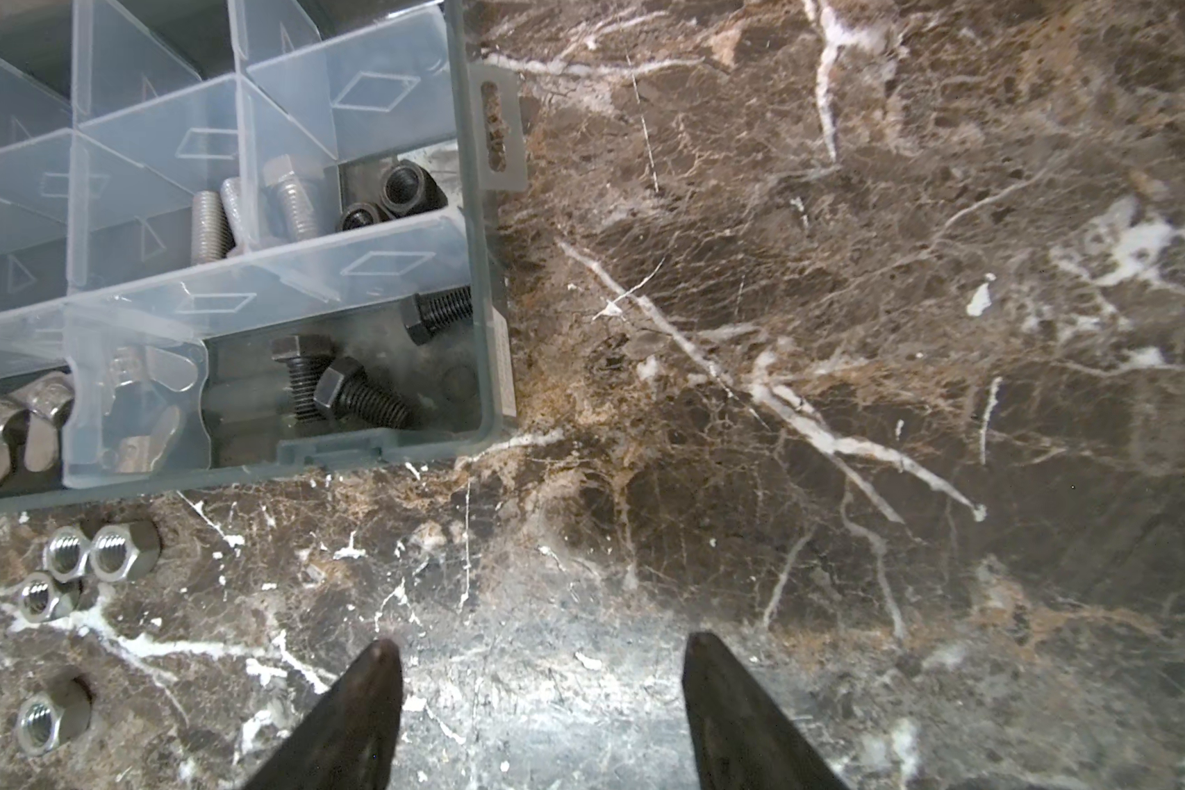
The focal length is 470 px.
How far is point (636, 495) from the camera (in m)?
0.176
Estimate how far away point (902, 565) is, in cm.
15.7
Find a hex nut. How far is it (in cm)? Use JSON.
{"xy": [47, 599], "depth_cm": 22.2}
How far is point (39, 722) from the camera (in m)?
0.209
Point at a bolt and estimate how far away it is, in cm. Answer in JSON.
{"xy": [344, 396], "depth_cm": 18.1}
